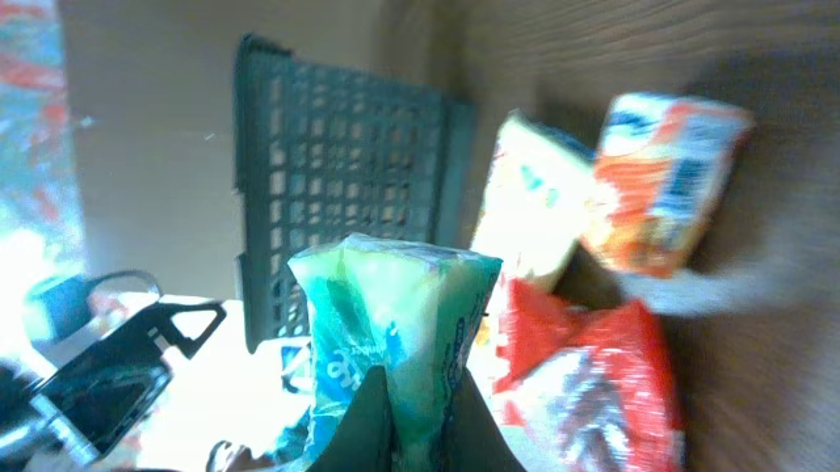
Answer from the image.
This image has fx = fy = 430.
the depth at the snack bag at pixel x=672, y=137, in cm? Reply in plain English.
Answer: From the lens, the snack bag at pixel x=672, y=137 is about 16 cm away.
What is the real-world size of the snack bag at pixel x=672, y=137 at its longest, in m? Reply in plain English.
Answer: End to end, the snack bag at pixel x=672, y=137 spans about 0.07 m.
